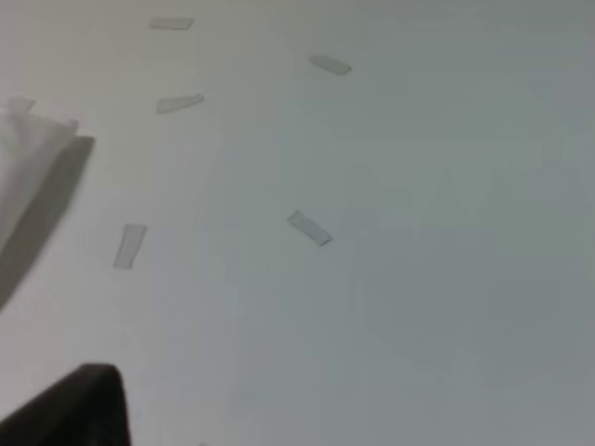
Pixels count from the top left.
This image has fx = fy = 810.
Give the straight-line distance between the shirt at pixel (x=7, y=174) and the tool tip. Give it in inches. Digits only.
17.2
